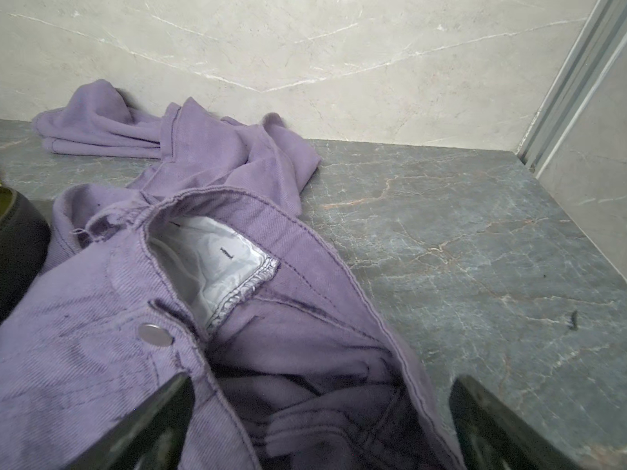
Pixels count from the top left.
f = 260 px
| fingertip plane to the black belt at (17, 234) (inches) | 4.1 |
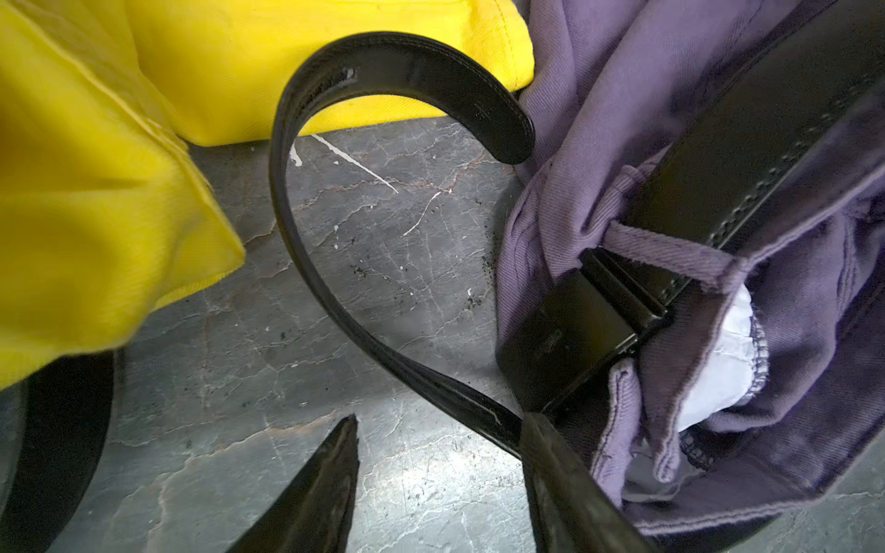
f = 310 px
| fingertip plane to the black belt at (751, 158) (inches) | 2.1 |
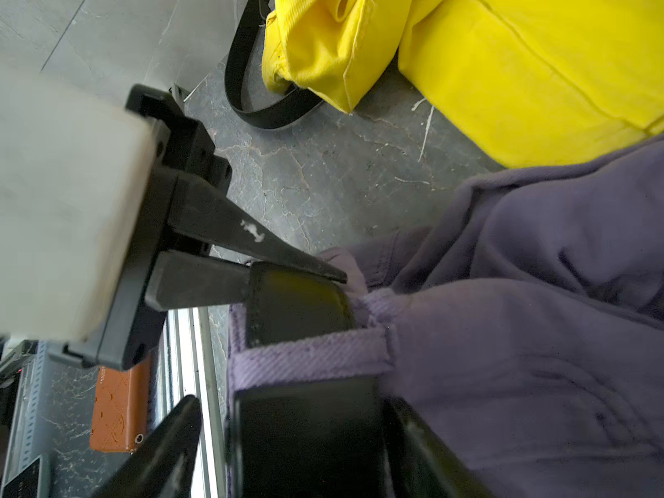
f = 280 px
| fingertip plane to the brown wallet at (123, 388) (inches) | 7.1 |
